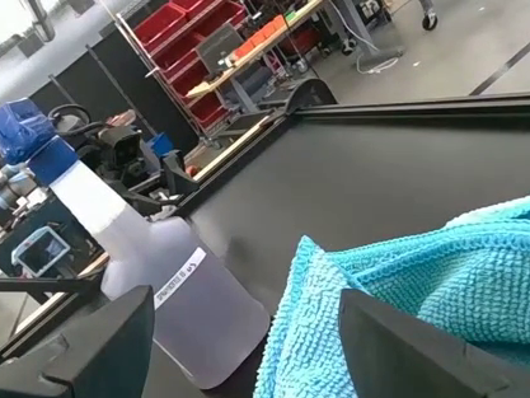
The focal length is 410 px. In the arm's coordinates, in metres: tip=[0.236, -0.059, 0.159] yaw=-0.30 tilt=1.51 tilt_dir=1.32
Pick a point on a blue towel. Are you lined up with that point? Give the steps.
Blue towel: pixel (505, 277)
Spot straight below the gripper: (306, 364)
Offset right in the picture ≈ 0.062 m
Offset up in the picture ≈ 0.017 m
Picture right, in the arm's axes = (cos(yaw), sin(yaw)) = (cos(-0.30), sin(-0.30)) = (0.955, -0.296)
Picture up, in the arm's axes = (-sin(yaw), cos(yaw)) = (0.296, 0.955)
Move = offset right × picture right + offset up × picture up = 0.062 × (0.955, -0.296) + 0.017 × (0.296, 0.955) = (0.064, -0.002) m
New position = tip + move = (0.236, -0.059) + (0.064, -0.002) = (0.300, -0.061) m
Length of the move = √(0.064² + (-0.002)²) = 0.064 m
Lined up (within 0.02 m)? 0.064 ≥ 0.02, so no
